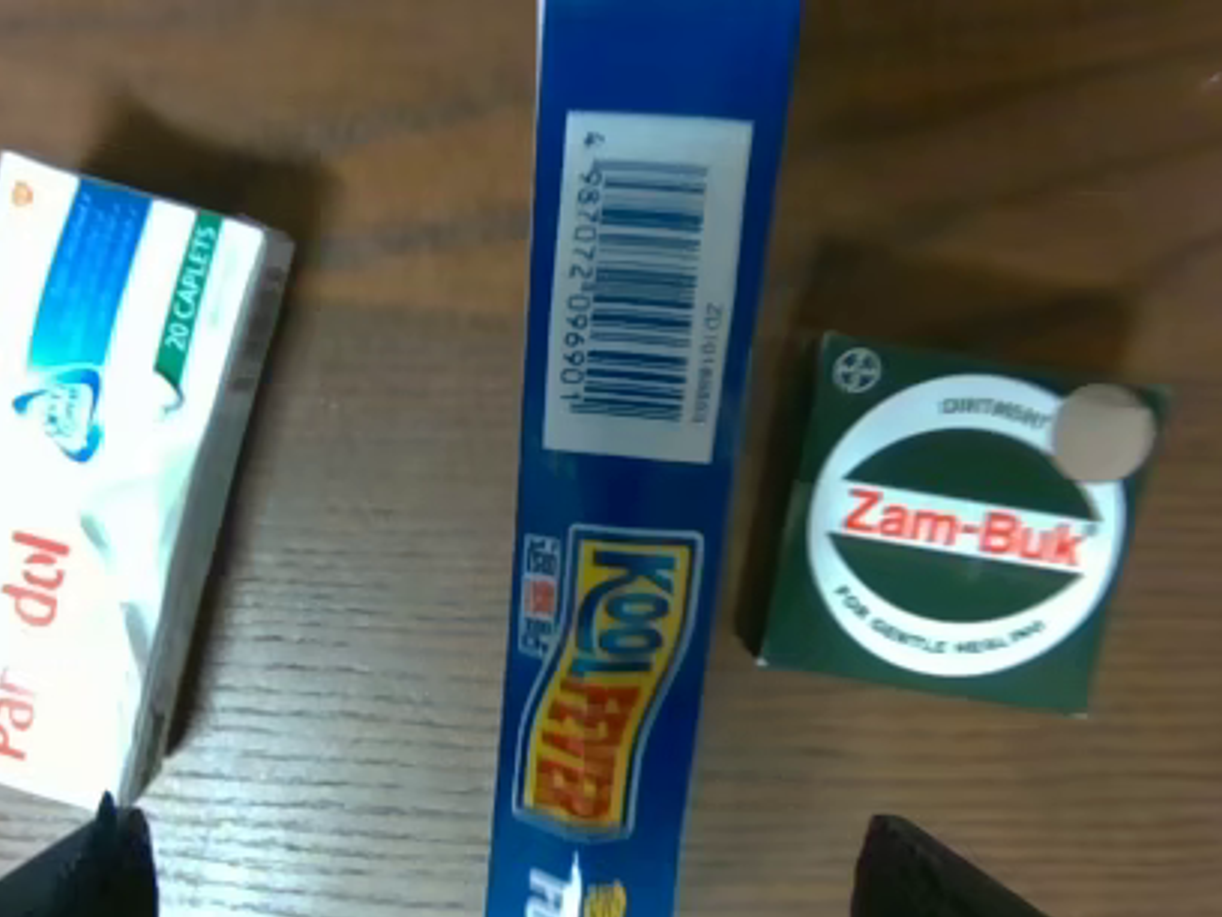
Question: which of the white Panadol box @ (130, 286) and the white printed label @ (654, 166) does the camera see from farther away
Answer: It's the white Panadol box.

